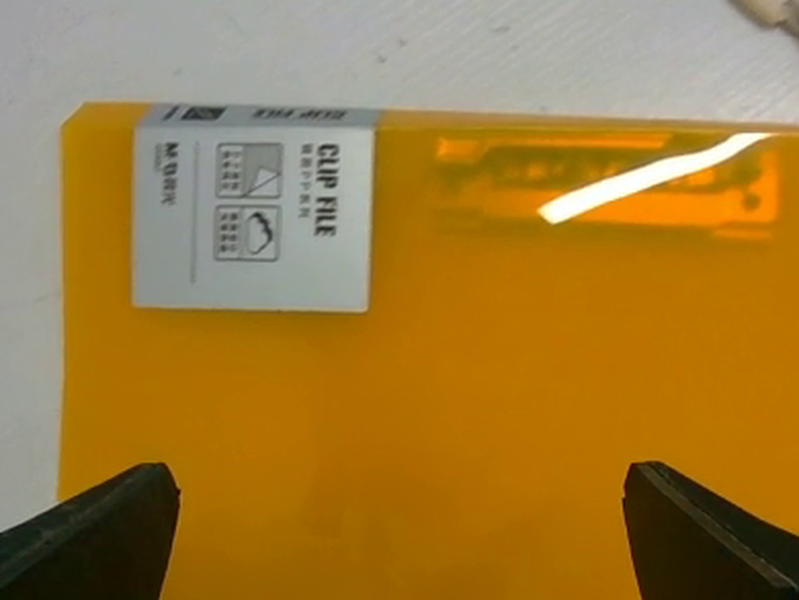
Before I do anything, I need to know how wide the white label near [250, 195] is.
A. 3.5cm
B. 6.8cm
B
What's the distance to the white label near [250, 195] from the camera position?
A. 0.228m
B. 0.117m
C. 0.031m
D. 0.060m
A
